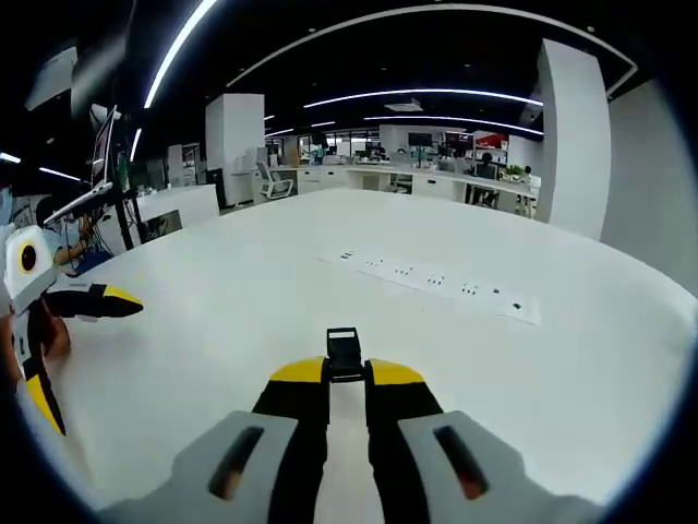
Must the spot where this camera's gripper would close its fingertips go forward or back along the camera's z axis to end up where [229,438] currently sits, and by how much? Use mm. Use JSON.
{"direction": "back", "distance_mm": 84}

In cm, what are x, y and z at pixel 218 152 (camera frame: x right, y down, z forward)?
(-264.9, -220.6, 377.9)

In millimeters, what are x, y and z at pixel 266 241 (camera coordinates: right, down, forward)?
(-143, -32, 385)

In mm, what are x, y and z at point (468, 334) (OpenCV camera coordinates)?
(104, 65, 171)

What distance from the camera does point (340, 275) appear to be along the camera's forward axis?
272 mm

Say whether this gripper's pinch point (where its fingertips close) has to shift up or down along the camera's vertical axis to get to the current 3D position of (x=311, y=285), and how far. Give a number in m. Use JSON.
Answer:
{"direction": "up", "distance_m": 0.026}

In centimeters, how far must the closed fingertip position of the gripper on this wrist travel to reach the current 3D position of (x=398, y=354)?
4.6

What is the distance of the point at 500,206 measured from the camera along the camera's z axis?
341.2cm

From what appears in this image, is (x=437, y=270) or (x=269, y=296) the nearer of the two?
(x=269, y=296)

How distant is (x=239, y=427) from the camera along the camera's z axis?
48 millimetres

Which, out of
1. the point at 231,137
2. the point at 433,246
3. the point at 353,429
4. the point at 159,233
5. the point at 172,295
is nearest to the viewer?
the point at 353,429

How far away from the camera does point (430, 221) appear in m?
0.474

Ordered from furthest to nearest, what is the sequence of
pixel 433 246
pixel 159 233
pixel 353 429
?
pixel 159 233 → pixel 433 246 → pixel 353 429

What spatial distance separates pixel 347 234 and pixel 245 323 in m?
0.255

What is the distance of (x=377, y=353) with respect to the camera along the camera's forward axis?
0.163m

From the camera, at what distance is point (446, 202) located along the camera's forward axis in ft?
2.211

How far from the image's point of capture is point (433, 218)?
0.493 meters

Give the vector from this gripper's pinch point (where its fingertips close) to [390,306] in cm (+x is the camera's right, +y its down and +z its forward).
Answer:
(3.0, -1.0, 8.7)

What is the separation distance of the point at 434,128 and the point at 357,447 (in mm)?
5488

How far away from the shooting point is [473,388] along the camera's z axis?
0.123 m

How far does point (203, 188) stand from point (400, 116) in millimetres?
4495

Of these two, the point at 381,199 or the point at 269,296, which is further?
the point at 381,199

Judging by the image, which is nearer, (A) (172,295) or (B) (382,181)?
(A) (172,295)

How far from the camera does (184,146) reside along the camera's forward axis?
4094mm

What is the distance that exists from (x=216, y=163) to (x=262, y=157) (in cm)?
147.1

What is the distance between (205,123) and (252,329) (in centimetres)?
574.5

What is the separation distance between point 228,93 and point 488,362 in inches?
208.72
